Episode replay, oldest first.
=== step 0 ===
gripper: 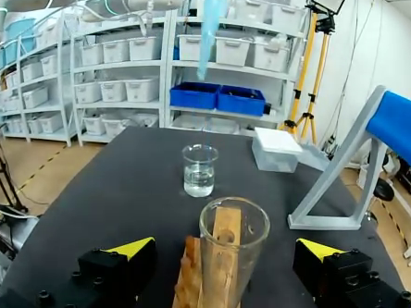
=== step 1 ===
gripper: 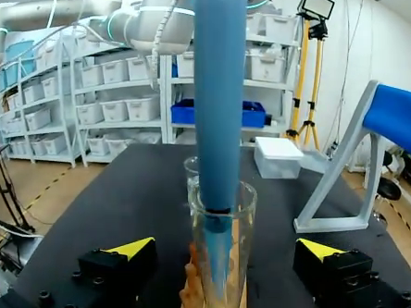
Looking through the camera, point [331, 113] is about 205cm away.
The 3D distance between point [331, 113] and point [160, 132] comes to 206cm.
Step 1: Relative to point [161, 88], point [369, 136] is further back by 28cm.
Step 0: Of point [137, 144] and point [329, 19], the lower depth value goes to point [137, 144].
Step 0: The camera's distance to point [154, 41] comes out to 157cm.
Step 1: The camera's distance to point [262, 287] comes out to 20cm.
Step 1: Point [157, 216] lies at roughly 34cm from the camera.
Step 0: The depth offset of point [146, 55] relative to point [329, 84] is -29cm.
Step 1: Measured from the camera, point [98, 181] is 45cm away.
